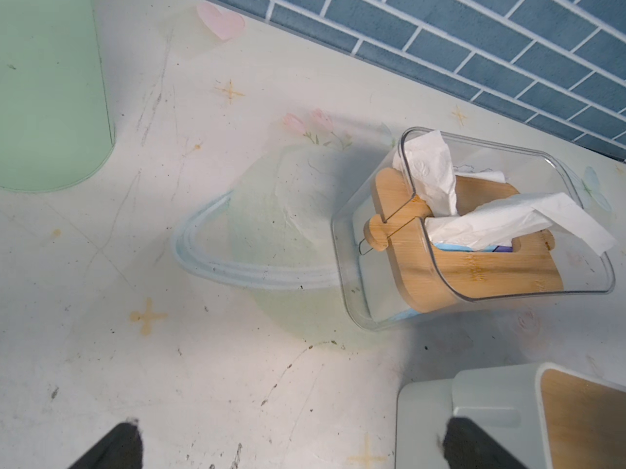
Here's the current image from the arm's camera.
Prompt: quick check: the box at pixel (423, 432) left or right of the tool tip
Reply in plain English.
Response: Right, as far as I can tell.

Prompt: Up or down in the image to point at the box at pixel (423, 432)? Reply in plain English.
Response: Needs to go down.

